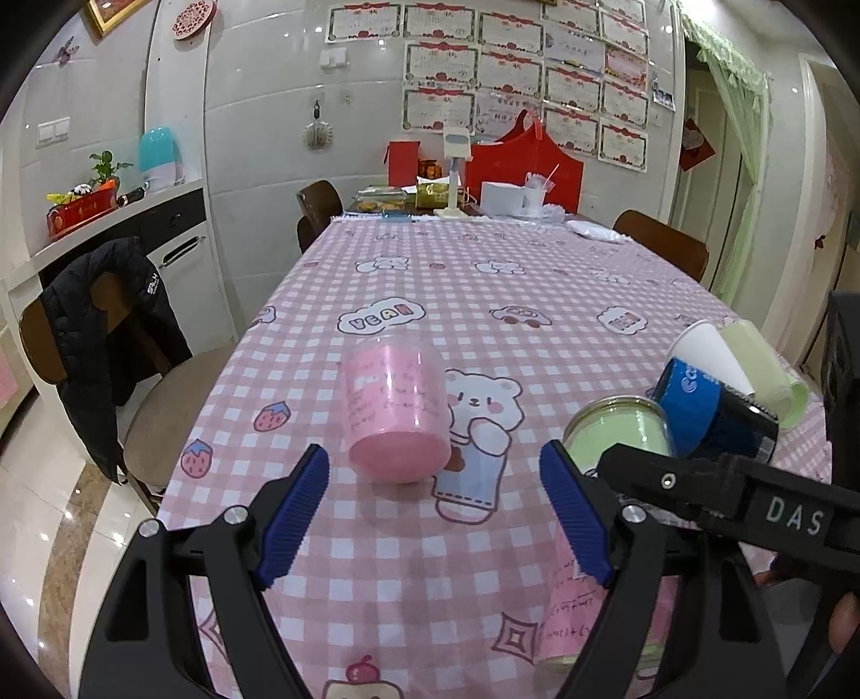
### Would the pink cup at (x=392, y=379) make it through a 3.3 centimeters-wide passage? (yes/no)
No

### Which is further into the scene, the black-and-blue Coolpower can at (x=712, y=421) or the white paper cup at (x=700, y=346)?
The white paper cup

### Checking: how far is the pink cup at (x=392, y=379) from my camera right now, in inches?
7.0 inches

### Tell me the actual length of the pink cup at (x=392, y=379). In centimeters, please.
8.6 centimeters

